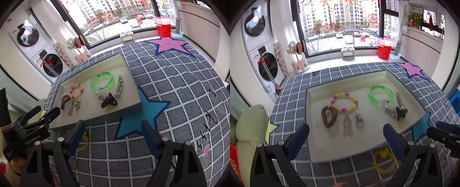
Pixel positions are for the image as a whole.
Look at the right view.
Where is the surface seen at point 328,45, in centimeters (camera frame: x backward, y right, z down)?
(-168.7, -37.9, -116.7)

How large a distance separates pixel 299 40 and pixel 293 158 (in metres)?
2.072

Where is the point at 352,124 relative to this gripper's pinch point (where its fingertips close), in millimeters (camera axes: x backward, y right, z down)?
(-68, 15, 26)

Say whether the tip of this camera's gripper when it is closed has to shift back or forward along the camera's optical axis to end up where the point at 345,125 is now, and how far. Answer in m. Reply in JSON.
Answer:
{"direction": "forward", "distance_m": 0.068}

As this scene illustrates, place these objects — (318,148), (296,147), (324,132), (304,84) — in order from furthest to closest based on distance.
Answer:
1. (304,84)
2. (324,132)
3. (318,148)
4. (296,147)

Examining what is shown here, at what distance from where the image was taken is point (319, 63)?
173.7 centimetres

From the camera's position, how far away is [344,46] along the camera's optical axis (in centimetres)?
166.3

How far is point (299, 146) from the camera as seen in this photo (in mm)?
75

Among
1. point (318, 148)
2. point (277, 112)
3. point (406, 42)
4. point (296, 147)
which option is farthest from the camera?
point (406, 42)

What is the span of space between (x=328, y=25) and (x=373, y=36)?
102.7cm

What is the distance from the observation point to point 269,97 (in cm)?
82.6

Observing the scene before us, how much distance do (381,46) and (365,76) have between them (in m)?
1.703

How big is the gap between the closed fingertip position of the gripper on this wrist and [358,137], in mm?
74

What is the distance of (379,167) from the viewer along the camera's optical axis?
12.8cm

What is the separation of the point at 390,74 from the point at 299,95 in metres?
0.336

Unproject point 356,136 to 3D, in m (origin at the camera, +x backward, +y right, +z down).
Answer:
(-0.180, 0.023, 0.082)

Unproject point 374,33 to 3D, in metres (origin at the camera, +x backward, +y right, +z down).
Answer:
(-1.561, 0.649, -1.474)

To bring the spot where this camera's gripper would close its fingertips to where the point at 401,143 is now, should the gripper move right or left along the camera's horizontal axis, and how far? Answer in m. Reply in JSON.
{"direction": "right", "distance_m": 0.052}

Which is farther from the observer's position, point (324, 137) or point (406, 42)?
point (406, 42)

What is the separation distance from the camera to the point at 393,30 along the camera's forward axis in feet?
4.682

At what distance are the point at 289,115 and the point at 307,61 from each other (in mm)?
1854

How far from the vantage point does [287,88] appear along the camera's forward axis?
12.81 inches

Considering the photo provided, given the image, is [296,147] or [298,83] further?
[298,83]

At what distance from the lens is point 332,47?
1.728 meters

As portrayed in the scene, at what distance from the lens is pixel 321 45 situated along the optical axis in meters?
1.650

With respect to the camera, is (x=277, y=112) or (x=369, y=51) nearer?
(x=277, y=112)

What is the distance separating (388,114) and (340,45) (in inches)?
77.08
